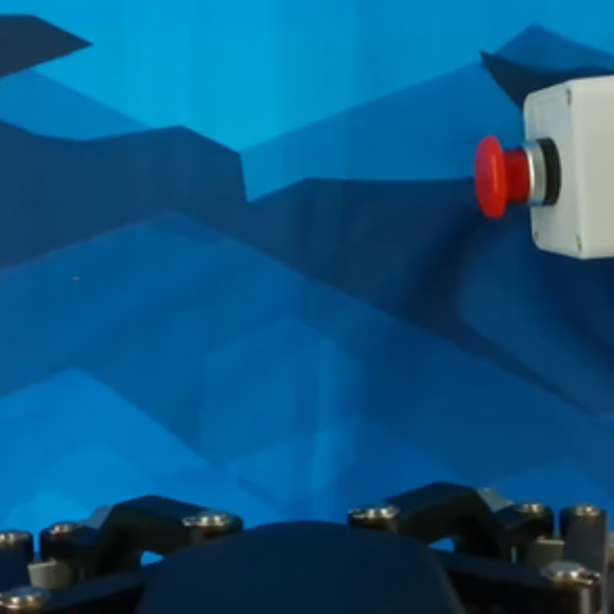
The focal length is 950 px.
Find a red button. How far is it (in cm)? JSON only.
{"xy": [499, 165], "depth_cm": 39.9}
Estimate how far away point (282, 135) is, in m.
0.448
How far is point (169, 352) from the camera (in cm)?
44.9
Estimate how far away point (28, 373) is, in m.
0.449
